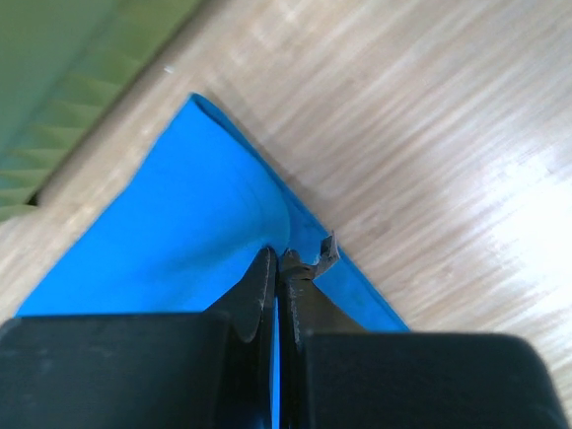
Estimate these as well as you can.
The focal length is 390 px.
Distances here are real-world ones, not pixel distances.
> How much distance lies between the point at x=490, y=59 and the point at x=86, y=67, point to point? Round it.
7 in
> How much distance lies between the point at x=142, y=73 and the point at x=20, y=73, point to point? Round it.
3 in
> How much distance lies between the point at x=493, y=218 and the point at x=445, y=364, point to point? Round it.
6 in
> Find the depth of the point at x=23, y=267. Round it.
11 in
